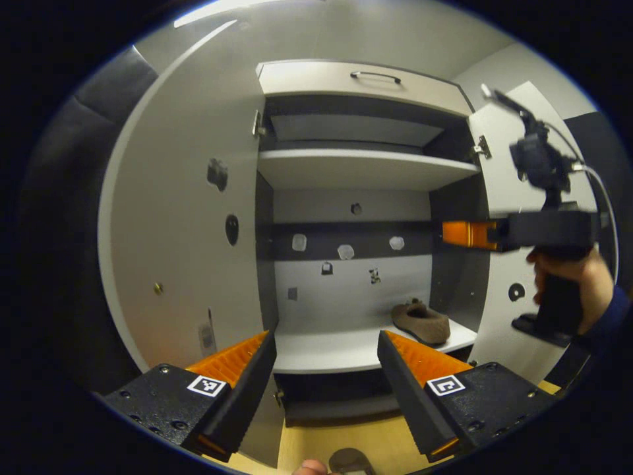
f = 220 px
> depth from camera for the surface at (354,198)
About 24.2 in
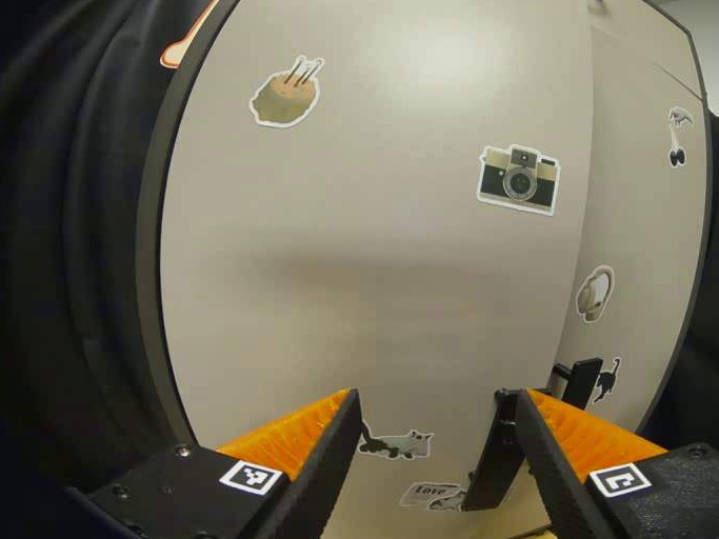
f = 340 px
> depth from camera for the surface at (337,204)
About 7.2 in
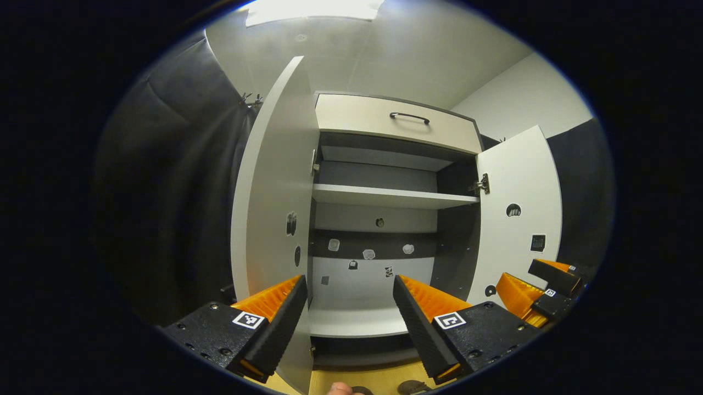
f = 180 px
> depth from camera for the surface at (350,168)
About 27.9 in
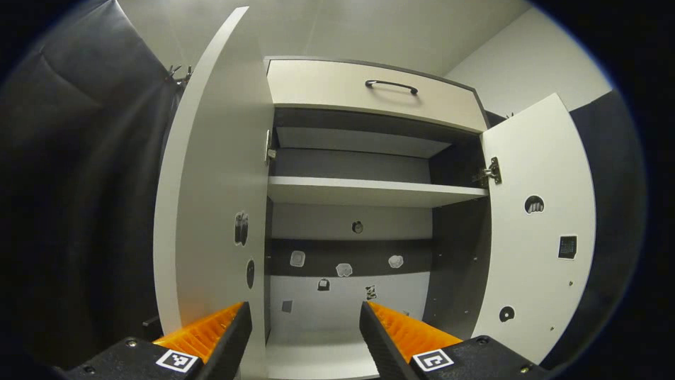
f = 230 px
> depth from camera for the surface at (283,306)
About 23.3 in
